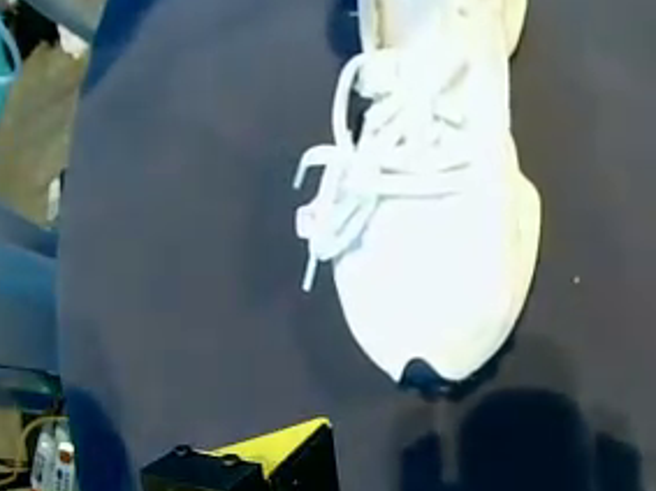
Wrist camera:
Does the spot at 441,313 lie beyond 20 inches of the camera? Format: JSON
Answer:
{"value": false}
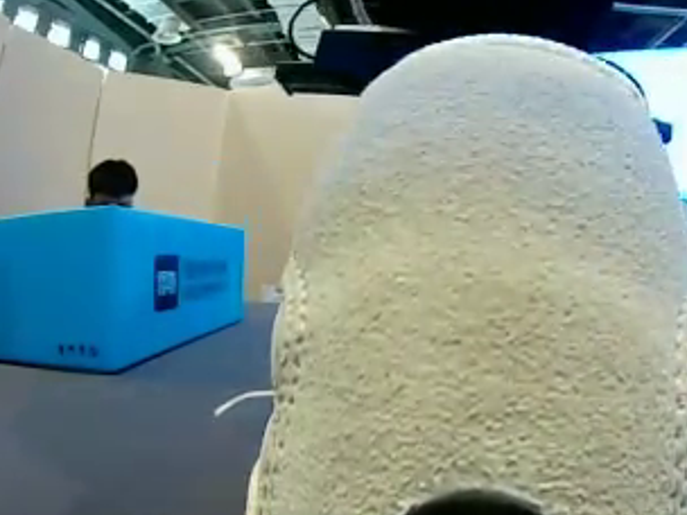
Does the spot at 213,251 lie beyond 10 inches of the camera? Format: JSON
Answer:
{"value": true}
